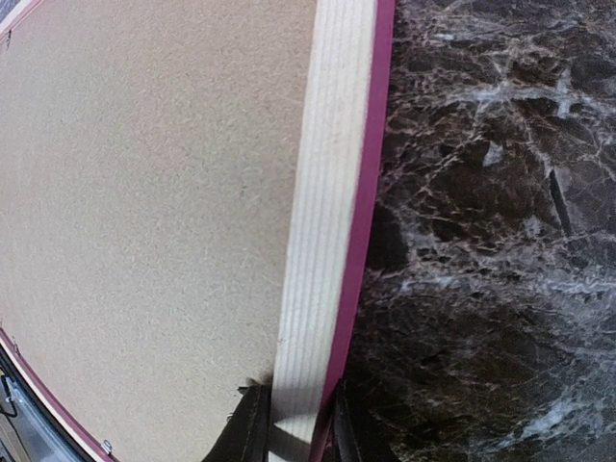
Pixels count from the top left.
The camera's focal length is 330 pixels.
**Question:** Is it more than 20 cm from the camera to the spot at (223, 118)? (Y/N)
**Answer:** N

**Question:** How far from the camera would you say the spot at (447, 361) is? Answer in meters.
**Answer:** 0.080 m

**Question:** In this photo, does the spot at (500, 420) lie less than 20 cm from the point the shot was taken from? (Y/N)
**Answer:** Y

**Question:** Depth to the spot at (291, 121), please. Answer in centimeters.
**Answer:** 8.6 cm

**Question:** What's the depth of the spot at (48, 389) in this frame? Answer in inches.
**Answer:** 7.5 in

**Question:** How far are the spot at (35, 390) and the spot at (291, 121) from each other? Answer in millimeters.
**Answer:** 305 mm

